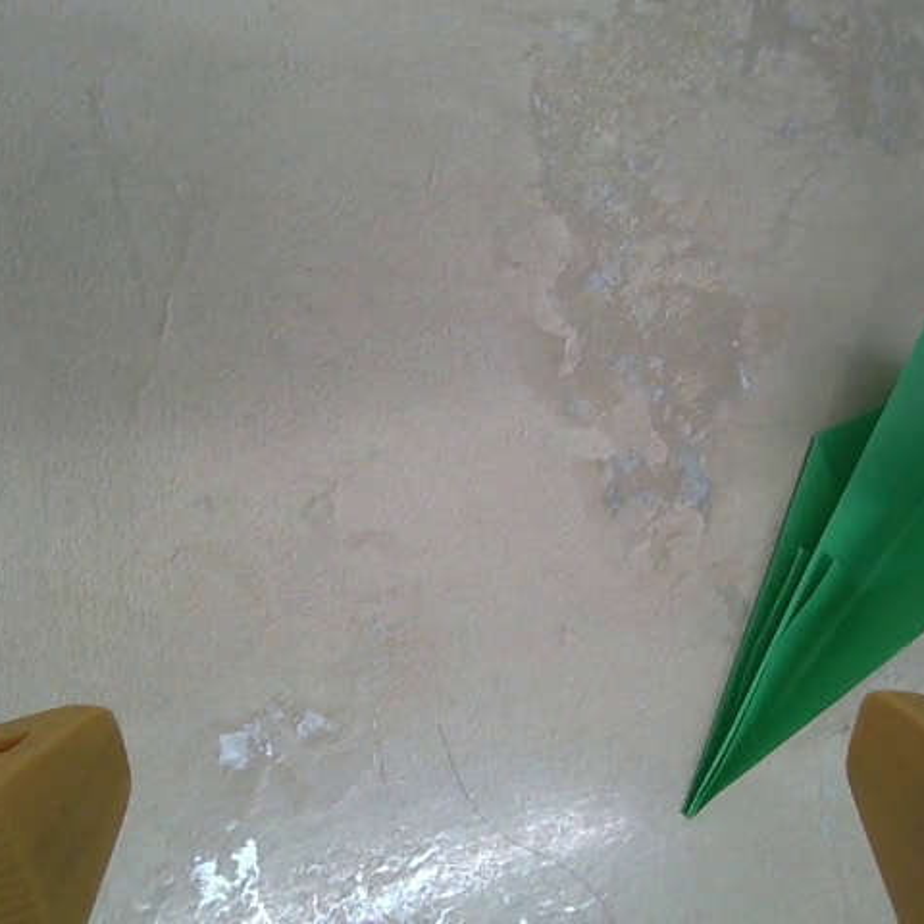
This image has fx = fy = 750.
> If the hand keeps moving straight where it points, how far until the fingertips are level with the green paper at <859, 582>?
6.1 inches
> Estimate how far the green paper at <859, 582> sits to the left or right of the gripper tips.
right: 5.4 inches
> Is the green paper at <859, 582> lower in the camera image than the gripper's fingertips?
no
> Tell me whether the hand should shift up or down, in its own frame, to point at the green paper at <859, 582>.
down
